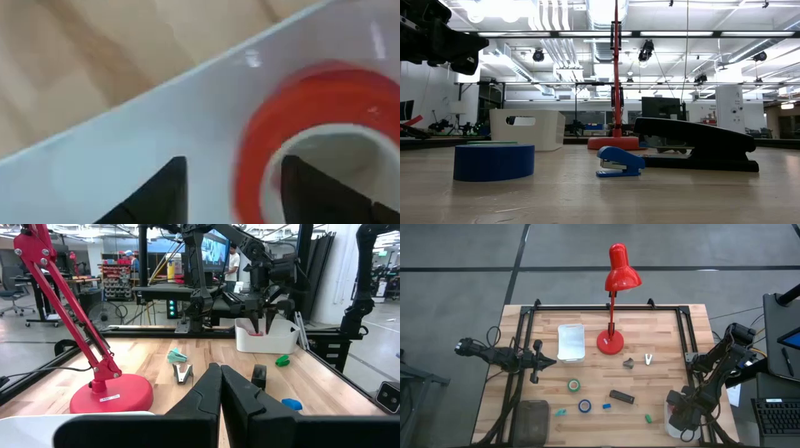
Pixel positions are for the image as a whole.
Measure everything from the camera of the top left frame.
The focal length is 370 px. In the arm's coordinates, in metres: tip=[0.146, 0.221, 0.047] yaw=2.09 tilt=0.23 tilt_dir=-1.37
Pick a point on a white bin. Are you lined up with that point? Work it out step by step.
White bin: pixel (131, 128)
Spot straight below the gripper: (243, 173)
Gap right in the picture ≈ -0.060 m
Gap up in the picture ≈ -0.007 m (measured parallel to the ground, though from here the point appears above the landing spot)
Picture right, in the arm's axes = (cos(yaw), sin(yaw)) = (cos(2.09), sin(2.09)) = (-0.496, 0.868)
Picture up, in the arm's axes = (-sin(yaw), cos(yaw)) = (-0.868, -0.496)
Move = gap right · picture right + gap up · picture up = -0.060 · (-0.496, 0.868) + (-0.007) · (-0.868, -0.496) = (0.036, -0.049) m
Goal = tip + move = (0.146, 0.221) + (0.036, -0.049) = (0.182, 0.172) m
Distance to move = √(0.036² + (-0.049)²) = 0.061 m
Lined up (within 0.02 m)? 0.061 ≥ 0.02, so no
